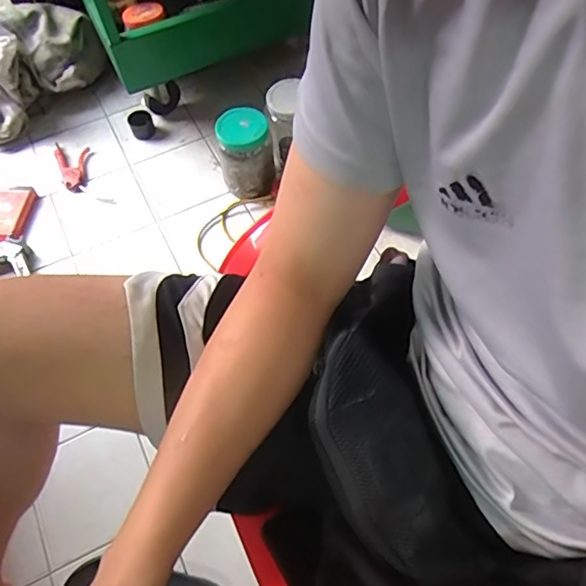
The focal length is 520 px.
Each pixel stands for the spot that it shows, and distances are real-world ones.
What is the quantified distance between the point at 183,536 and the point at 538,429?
9.81 inches

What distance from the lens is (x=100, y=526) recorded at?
0.915 m

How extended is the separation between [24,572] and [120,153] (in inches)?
35.78

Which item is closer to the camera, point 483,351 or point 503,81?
point 503,81

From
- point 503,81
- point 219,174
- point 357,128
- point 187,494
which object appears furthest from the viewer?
point 219,174

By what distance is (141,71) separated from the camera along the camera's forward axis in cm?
118.9

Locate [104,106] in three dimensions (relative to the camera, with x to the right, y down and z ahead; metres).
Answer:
(-0.487, -0.482, 1.356)

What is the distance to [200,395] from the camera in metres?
0.373

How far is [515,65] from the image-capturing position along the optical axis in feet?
0.750

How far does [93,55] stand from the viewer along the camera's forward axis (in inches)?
51.81

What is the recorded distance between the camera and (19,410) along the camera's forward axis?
1.357 ft

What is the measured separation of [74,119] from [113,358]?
1.123 meters

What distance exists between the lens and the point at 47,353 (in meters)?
0.389

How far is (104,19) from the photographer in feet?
3.533

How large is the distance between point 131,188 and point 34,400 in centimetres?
92.1

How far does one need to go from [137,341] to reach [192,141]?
987mm

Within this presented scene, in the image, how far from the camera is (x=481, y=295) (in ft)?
1.086

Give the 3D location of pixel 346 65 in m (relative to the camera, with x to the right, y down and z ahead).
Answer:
(0.029, -0.123, 0.283)

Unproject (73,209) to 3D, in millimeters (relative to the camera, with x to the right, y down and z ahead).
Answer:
(-506, -192, 1209)

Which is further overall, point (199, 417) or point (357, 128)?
point (199, 417)

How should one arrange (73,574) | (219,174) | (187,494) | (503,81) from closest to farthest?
(503,81)
(187,494)
(73,574)
(219,174)

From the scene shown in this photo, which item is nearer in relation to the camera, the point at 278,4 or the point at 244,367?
the point at 244,367

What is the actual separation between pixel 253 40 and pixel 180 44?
192mm
